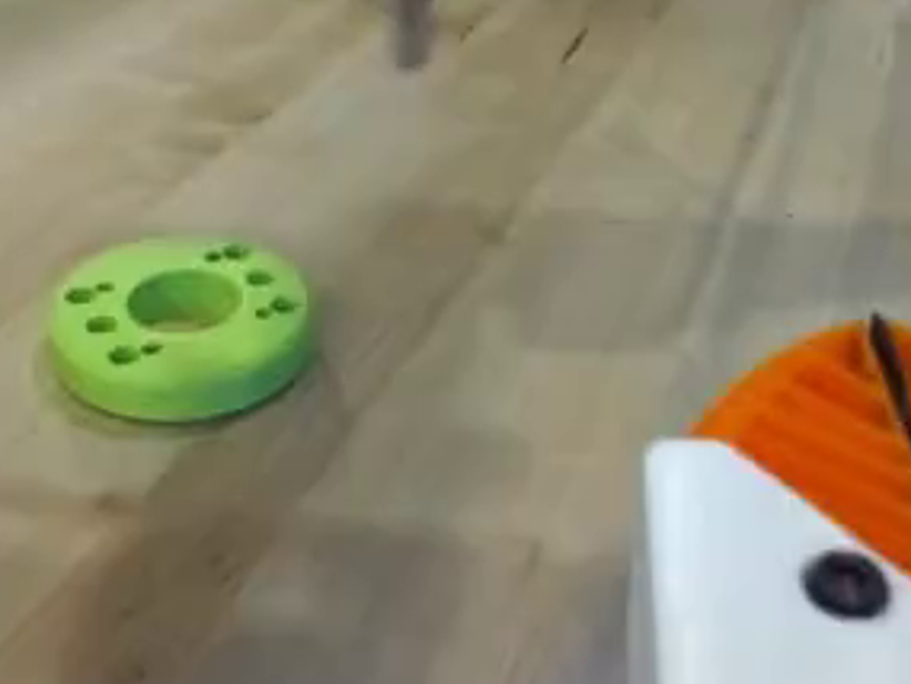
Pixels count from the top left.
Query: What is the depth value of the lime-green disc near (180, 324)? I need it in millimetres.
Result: It's 444 millimetres away.
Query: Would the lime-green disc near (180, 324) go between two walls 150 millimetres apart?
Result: yes
